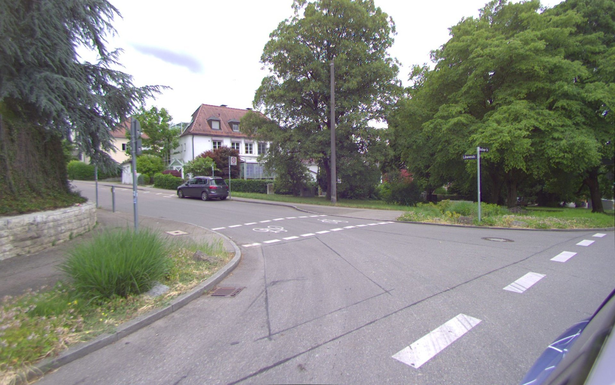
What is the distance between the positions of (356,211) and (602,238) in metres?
9.37

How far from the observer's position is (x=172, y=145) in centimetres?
4063

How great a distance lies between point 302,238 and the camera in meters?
9.42

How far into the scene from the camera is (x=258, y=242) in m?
9.03

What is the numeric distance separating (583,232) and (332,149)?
1339 centimetres

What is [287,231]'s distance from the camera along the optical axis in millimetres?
10801

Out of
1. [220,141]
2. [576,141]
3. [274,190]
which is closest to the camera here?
[576,141]

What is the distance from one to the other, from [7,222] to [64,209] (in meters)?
2.35

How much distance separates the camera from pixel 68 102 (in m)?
9.80

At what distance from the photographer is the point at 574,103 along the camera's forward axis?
58.9ft

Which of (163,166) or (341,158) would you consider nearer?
(341,158)

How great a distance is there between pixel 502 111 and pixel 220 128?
107ft

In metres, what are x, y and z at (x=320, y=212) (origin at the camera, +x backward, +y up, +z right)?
(-15.77, -1.15, 0.85)

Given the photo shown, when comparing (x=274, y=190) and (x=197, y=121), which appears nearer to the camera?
(x=274, y=190)

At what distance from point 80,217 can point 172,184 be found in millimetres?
21715

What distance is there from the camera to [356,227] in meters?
11.3

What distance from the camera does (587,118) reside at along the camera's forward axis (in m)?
17.8

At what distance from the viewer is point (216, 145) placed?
133 feet

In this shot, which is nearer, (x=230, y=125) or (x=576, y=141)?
(x=576, y=141)

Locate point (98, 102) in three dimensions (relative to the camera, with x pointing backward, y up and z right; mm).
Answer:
(-9894, 2587, -6363)

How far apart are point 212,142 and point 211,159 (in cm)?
789

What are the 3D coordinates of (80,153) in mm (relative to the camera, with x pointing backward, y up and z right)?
(-10679, 1125, -7492)

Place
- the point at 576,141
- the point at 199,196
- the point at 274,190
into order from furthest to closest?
the point at 274,190 → the point at 199,196 → the point at 576,141
